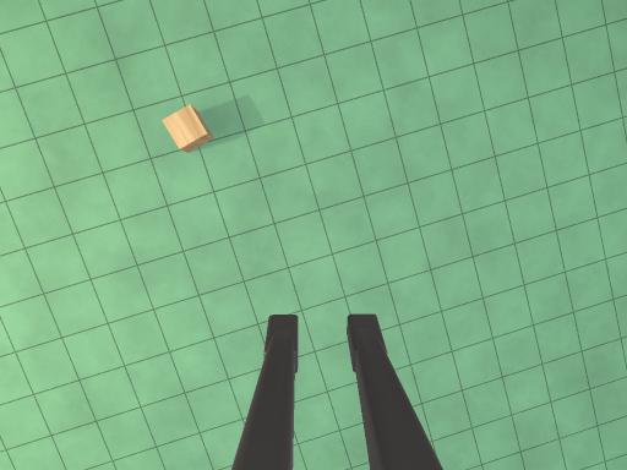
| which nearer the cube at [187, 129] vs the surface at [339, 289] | The cube at [187, 129]. |
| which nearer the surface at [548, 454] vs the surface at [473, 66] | The surface at [473, 66]. |
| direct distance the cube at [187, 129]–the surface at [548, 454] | 493 mm. |
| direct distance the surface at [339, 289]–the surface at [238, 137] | 173 mm. |
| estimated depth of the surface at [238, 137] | 326 mm. |
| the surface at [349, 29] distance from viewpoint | 322 mm. |
